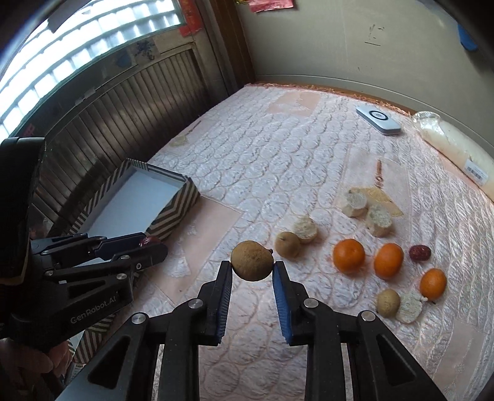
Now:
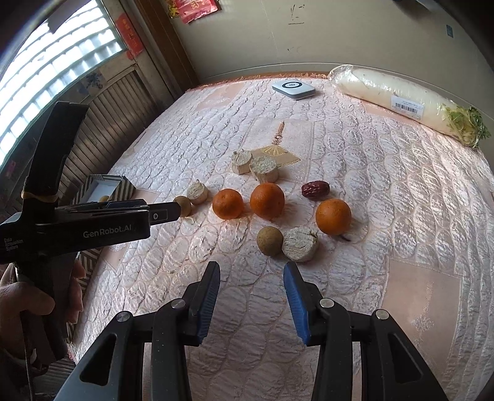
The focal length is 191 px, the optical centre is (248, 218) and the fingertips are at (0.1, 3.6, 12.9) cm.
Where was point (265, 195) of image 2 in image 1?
[394, 259]
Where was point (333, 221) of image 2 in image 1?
[437, 291]
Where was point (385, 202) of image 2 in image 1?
[458, 270]
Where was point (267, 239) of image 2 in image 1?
[392, 305]
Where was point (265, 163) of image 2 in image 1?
[382, 214]
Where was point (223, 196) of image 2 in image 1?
[353, 250]
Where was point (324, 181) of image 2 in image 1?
[427, 247]
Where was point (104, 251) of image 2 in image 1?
[151, 271]
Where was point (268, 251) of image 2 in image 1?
[387, 314]
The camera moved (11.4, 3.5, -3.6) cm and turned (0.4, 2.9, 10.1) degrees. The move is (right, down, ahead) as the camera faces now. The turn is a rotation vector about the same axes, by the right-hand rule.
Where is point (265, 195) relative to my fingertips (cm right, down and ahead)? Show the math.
Match in image 1: (394, 259)
Lens distortion: too large to triangulate
Depth: about 16.9 cm
Right of the camera = (x - centre x) * depth / focal length = (265 - 248) * 16.9 / 191 = 1.5 cm
Down from the camera = (y - centre y) * depth / focal length = (195 - 218) * 16.9 / 191 = -2.0 cm
Offset = (right, down, depth) - fingertips = (1.5, -2.0, 16.9) - (0.1, 3.6, 12.9) = (1.4, -5.6, 4.0) cm
If I closed now, would that point be between the fingertips? no
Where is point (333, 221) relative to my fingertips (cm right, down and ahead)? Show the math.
Match in image 1: (437, 291)
Lens distortion: too large to triangulate
Depth: about 14.4 cm
Right of the camera: about 6.9 cm
Down from the camera: about 0.2 cm
Offset = (right, down, depth) - fingertips = (6.9, 0.2, 14.4) - (0.1, 3.6, 12.9) = (6.8, -3.4, 1.5) cm
If I closed now, would that point be between the fingertips? no
